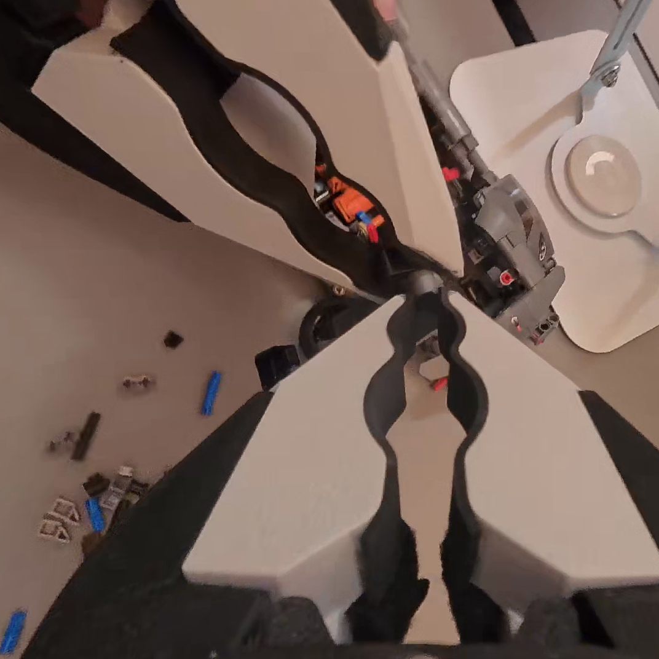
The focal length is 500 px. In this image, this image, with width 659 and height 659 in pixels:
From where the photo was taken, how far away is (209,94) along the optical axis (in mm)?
127

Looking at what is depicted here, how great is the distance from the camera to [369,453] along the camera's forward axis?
0.263 feet

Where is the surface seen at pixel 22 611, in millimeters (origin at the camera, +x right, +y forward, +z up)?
(-133, 257, -130)

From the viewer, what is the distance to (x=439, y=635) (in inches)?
10.47

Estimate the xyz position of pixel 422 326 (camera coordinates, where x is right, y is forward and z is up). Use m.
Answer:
(0.029, 0.141, 0.001)

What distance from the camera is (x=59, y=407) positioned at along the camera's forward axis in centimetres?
28.0

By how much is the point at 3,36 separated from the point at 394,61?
7.8cm

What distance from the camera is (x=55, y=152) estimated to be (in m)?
0.135

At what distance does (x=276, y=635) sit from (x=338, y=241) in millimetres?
103

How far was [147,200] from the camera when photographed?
0.138m

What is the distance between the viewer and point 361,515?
0.070m

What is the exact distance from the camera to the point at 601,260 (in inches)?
12.56

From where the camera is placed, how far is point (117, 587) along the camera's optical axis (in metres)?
0.067

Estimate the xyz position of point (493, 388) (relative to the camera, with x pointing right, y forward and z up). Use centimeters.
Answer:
(3.3, 9.0, -1.1)
